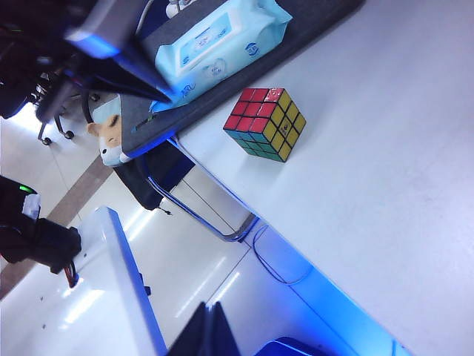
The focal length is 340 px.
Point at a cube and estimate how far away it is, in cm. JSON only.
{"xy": [265, 122], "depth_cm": 34.0}
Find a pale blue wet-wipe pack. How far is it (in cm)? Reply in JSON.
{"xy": [242, 30], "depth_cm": 43.7}
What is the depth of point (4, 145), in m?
3.58
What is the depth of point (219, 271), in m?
1.32
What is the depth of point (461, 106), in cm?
29.8
